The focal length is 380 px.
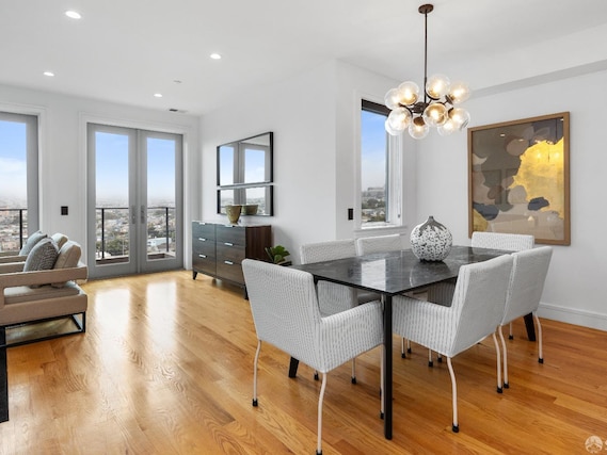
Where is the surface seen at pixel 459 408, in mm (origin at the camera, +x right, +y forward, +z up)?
(852, 2031, -992)

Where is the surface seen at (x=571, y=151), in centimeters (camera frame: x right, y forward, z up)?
(249, 342, 70)

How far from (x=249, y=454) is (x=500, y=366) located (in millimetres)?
1696

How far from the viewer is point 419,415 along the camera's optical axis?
1977mm

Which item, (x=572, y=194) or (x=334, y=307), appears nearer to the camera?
(x=334, y=307)

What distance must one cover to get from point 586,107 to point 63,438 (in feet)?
14.8

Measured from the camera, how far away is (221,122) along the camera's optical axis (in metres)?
5.76

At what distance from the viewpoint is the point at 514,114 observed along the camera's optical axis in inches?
150

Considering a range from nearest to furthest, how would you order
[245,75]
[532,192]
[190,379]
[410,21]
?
[190,379]
[410,21]
[532,192]
[245,75]

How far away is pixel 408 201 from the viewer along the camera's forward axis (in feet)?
15.2

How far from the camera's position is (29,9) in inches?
114

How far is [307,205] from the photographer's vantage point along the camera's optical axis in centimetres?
422

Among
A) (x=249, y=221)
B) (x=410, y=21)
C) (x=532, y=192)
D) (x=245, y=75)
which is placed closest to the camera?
(x=410, y=21)

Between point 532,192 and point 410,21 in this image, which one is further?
point 532,192

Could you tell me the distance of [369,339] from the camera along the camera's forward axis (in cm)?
191

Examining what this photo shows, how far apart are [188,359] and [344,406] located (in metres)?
1.24

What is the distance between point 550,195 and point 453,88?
68.4 inches

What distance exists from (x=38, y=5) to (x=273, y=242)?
10.1 feet

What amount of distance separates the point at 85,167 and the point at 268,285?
15.6 ft

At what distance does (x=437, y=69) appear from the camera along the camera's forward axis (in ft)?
13.3

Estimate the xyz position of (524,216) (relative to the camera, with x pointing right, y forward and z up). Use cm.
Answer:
(223, 373, 11)

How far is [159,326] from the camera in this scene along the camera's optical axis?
346 centimetres

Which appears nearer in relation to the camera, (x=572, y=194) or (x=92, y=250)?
(x=572, y=194)
